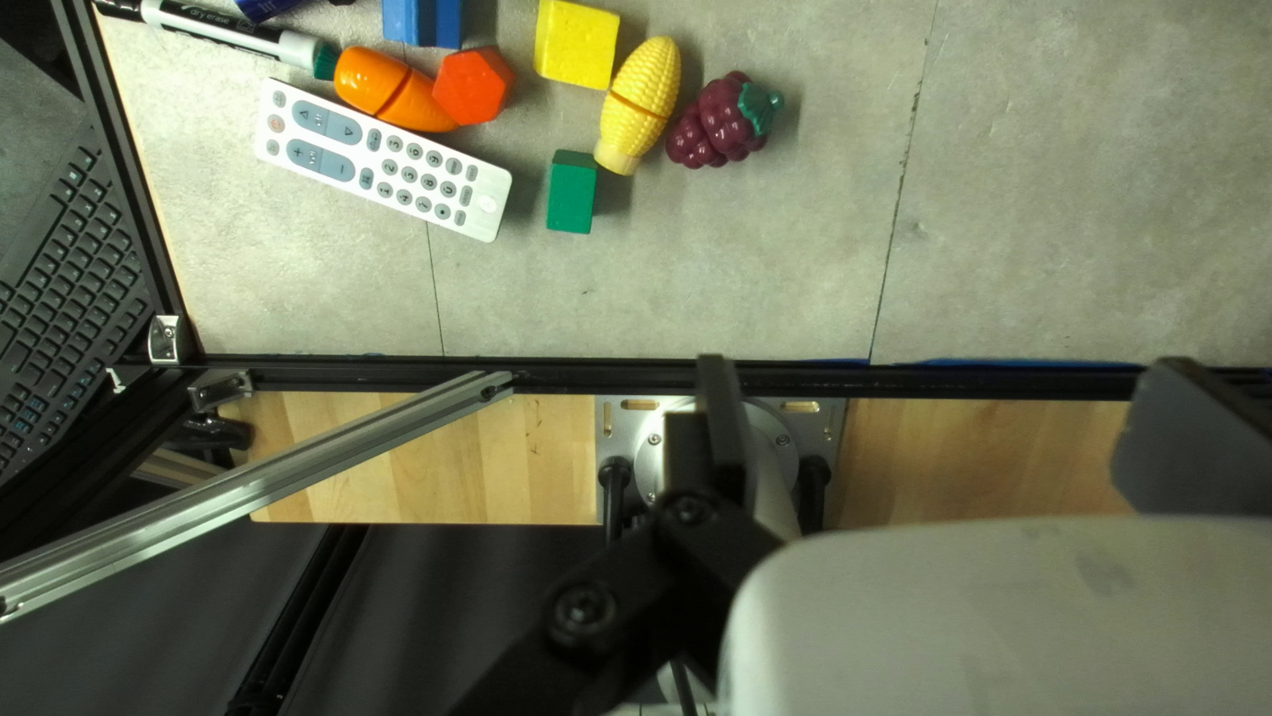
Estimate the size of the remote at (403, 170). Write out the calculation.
Real size ≈ 14.9 cm
Opposite edges: (259, 116), (504, 209)
Size in the image = √((504 - 259)² + (209 - 116)²) = 262 px
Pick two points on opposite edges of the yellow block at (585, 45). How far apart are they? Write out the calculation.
Real size ≈ 4.5 cm
Opposite edges: (535, 38), (614, 49)
Size in the image = √((614 - 535)² + (49 - 38)²) = 80 px
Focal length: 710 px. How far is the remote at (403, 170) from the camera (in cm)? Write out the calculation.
Distance from the camera = focal length · real size / size in the image = 710 · 14.9 / 262 = 40.4 cm
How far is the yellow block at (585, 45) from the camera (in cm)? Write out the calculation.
Distance from the camera = focal length · real size / size in the image = 710 · 4.5 / 80 = 39.9 cm
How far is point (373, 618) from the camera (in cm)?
102.4
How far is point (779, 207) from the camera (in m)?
0.458
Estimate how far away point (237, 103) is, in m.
0.427
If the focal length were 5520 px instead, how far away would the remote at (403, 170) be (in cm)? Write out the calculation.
Distance from the camera = focal length · real size / size in the image = 5520 · 14.9 / 262 = 313.9 cm
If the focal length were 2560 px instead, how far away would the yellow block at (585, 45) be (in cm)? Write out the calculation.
Distance from the camera = focal length · real size / size in the image = 2560 · 4.5 / 80 = 144.0 cm
